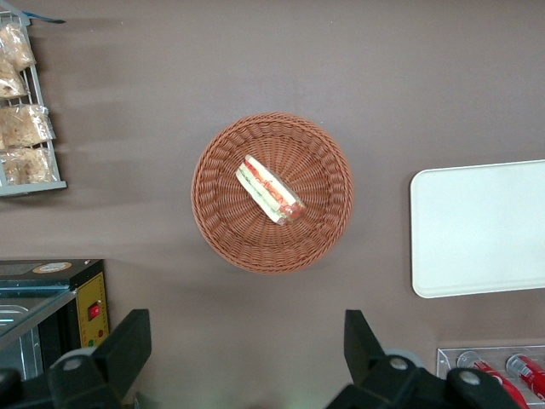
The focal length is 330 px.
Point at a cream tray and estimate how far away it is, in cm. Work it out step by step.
Pixel: (476, 230)
Opposite edges: (473, 166), (484, 292)
Apparent size = √((484 − 473)² + (292 − 166)²) = 126 px
Actual size ≈ 25.2 cm
Depth = focal length × actual size / apparent size = 330 × 25.2 / 126 = 66.0 cm
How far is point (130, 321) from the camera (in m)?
0.130
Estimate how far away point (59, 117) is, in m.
0.590
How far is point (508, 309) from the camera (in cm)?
66.6
